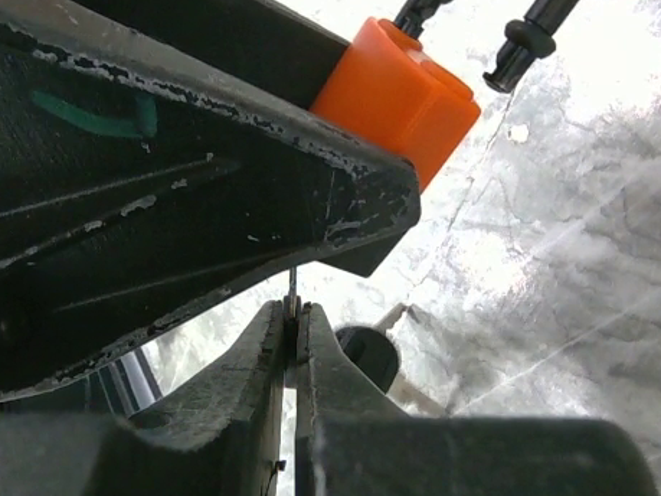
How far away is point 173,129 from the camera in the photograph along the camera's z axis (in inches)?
3.26

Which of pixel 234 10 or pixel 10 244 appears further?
pixel 234 10

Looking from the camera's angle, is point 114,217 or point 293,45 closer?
point 114,217

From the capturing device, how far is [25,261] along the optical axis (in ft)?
0.265

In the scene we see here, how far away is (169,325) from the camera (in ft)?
0.314

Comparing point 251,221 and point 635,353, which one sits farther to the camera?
point 635,353

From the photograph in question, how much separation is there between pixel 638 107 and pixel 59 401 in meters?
0.443

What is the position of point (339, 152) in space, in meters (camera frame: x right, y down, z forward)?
(0.001, -0.015, 0.091)

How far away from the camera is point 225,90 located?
0.260ft

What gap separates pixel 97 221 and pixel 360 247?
0.169 ft

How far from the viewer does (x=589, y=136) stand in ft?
0.545

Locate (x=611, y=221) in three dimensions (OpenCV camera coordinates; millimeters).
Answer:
(79, -8, 160)

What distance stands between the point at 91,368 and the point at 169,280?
19mm

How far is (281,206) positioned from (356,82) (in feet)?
0.127

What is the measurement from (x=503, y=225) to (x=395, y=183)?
100mm

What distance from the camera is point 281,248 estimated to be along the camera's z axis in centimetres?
10.1

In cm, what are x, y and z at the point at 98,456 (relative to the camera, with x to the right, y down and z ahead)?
(-1.3, 1.2, 3.2)

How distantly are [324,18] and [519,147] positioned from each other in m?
0.132

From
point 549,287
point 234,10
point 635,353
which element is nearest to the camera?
point 234,10

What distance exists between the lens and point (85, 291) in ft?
0.317

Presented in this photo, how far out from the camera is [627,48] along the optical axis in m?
0.159

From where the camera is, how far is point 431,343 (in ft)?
0.678

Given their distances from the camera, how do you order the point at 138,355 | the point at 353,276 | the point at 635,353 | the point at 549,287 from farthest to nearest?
the point at 138,355
the point at 353,276
the point at 549,287
the point at 635,353
